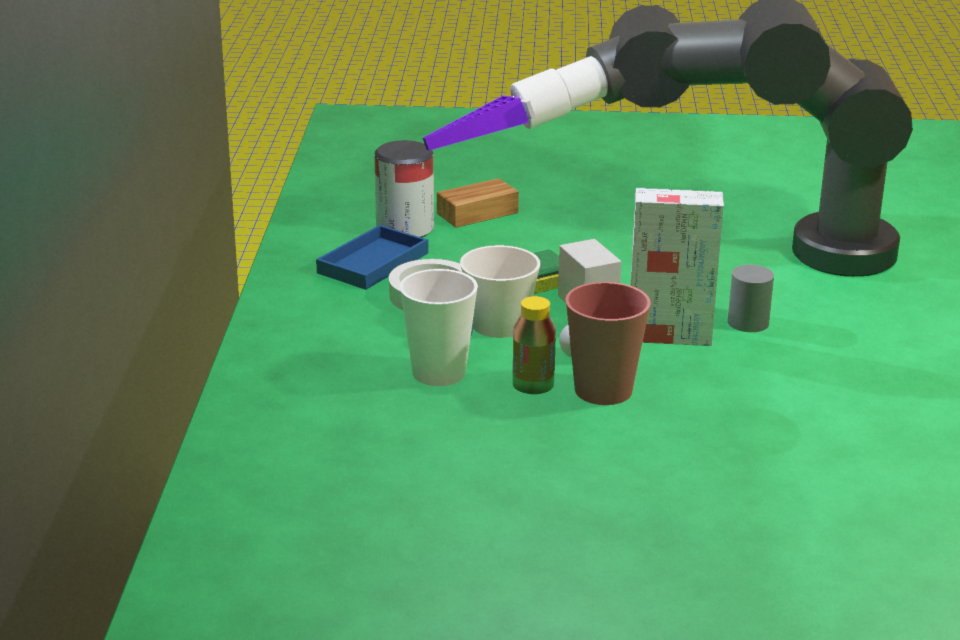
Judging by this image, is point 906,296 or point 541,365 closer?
point 541,365

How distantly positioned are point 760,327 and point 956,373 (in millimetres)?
221

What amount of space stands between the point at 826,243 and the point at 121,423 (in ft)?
2.88

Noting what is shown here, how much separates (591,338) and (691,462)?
0.16 metres

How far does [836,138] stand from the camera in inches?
75.75

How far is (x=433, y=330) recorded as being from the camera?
1715 millimetres

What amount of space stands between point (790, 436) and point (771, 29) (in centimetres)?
48.8

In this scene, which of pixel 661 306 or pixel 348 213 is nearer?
pixel 661 306

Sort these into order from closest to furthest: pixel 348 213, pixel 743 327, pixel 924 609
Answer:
pixel 924 609, pixel 743 327, pixel 348 213

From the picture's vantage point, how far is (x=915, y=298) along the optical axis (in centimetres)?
194.9

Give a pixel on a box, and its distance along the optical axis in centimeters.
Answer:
[677, 262], 179.5 centimeters

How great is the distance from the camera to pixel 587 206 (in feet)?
7.15

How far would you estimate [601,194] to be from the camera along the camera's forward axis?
2.21m

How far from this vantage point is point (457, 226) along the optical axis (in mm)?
2114

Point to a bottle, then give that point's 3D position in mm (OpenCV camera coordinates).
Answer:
(534, 347), at (57, 29, 1715)

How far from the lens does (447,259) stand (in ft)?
6.67

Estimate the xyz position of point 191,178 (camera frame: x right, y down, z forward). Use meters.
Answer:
(-0.405, -0.199, 2.306)

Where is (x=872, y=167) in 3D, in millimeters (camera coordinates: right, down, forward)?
(468, -182, 1960)

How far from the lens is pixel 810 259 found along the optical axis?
2.01 m
